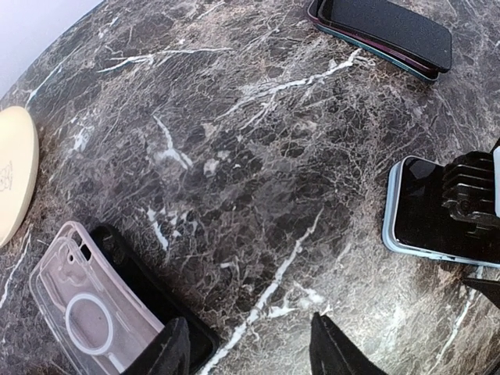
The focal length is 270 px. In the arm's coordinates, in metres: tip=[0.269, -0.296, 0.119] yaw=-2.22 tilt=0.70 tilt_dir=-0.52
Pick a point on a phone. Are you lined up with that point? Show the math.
Phone: at (419, 226)
Going straight down, the gripper lands at: (264, 295)
Offset right in the picture ≈ 0.121 m
Offset up in the picture ≈ 0.044 m
Picture right, in the arm's axes = (cos(yaw), sin(yaw)) = (cos(-2.22), sin(-2.22)) = (-0.605, -0.797)
Picture up, in the arm's axes = (-sin(yaw), cos(yaw)) = (0.797, -0.605)
Move = offset right * picture right + offset up * picture up = 0.121 * (-0.605, -0.797) + 0.044 * (0.797, -0.605) = (-0.038, -0.123) m
Target = tip + move = (0.269, -0.296) + (-0.038, -0.123) = (0.231, -0.419) m
Distance to move = sqrt((-0.038)^2 + (-0.123)^2) = 0.129 m
Lined up (within 0.02 m)? 0.129 >= 0.02, so no
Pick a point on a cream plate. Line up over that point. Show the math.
Cream plate: at (18, 130)
Going straight down, the gripper lands at: (264, 295)
Offset right in the picture ≈ -0.316 m
Offset up in the picture ≈ 0.176 m
Picture right, in the arm's axes = (cos(yaw), sin(yaw)) = (cos(-2.22), sin(-2.22)) = (-0.605, -0.797)
Picture up, in the arm's axes = (-sin(yaw), cos(yaw)) = (0.797, -0.605)
Move = offset right * picture right + offset up * picture up = -0.316 * (-0.605, -0.797) + 0.176 * (0.797, -0.605) = (0.331, 0.145) m
Target = tip + move = (0.269, -0.296) + (0.331, 0.145) = (0.600, -0.151) m
Distance to move = sqrt(0.331^2 + 0.145^2) = 0.361 m
Lined up before the move (within 0.02 m)? 0.361 >= 0.02, so no
